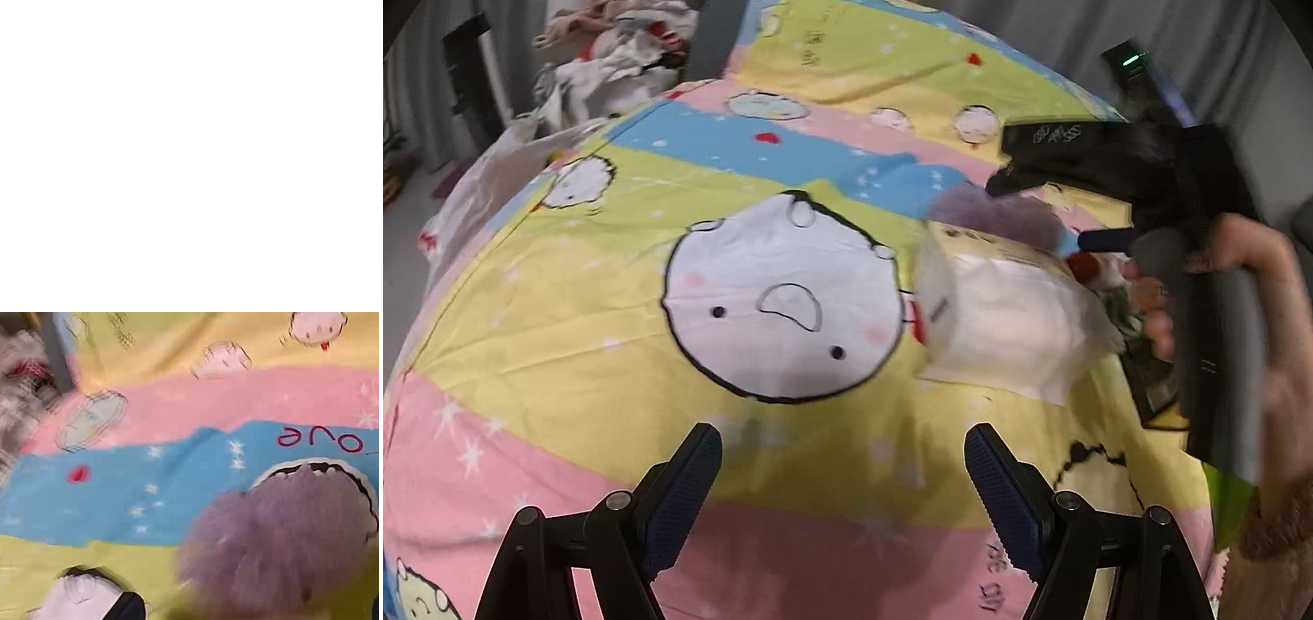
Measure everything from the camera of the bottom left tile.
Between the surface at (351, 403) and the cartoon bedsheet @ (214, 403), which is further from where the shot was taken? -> cartoon bedsheet @ (214, 403)
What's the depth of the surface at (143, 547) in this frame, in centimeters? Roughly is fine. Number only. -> 23
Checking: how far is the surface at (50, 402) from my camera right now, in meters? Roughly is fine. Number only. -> 0.52
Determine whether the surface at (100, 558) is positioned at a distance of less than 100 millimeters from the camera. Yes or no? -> no
